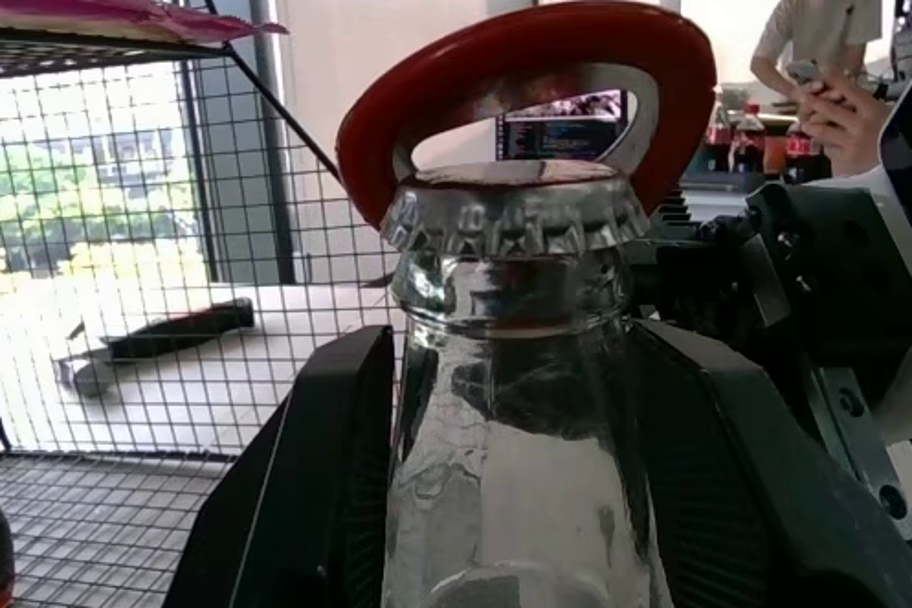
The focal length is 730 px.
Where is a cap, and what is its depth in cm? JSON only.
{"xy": [520, 206], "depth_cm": 7.9}
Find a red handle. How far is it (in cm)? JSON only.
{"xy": [433, 90], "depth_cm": 8.1}
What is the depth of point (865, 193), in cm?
17.3
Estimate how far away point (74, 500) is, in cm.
35.2
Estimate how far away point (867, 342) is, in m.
0.155
